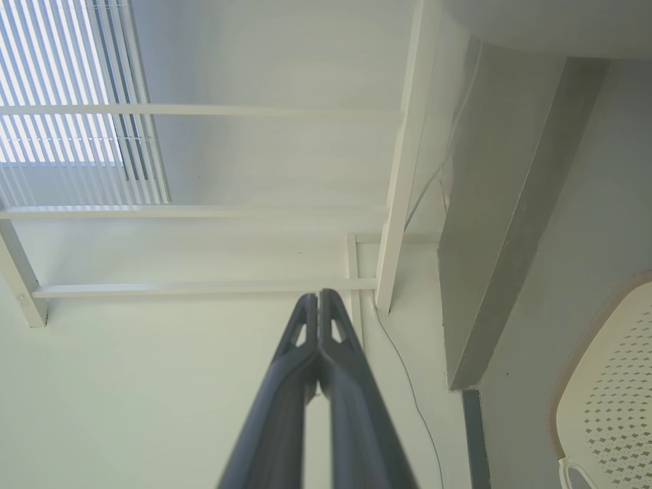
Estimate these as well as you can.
Is it pixel 206,168 or pixel 28,262 that's farther from the camera? Return JSON.
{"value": "pixel 206,168"}

Need depth of pixel 14,439 from the camera. (Unit: centimetres) A rough figure will do. Return JSON.
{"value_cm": 70}

What distance separates pixel 607,375 from the camera (centimetres)? A rough figure will do. Return JSON.
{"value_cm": 42}

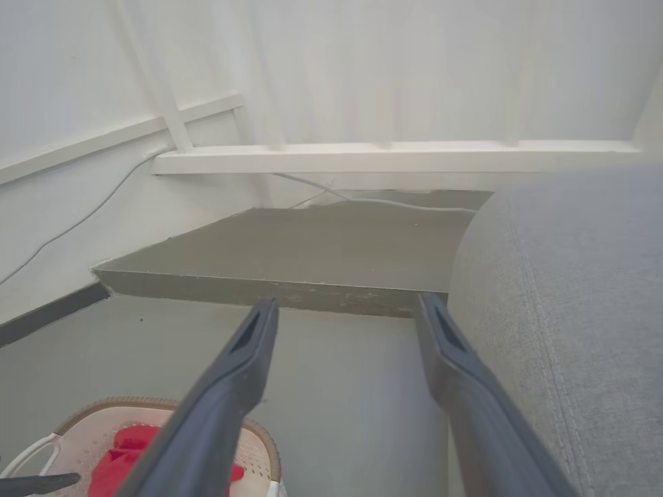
Is it pixel 476,452 or pixel 42,335 that's farther from the camera? Return JSON.
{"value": "pixel 42,335"}

Need depth of pixel 291,25 from the camera. (Unit: centimetres) A rough figure will do. Return JSON.
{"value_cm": 78}

What distance separates pixel 280,40 from the camera (centimetres)? A rough figure will do. Return JSON.
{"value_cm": 79}

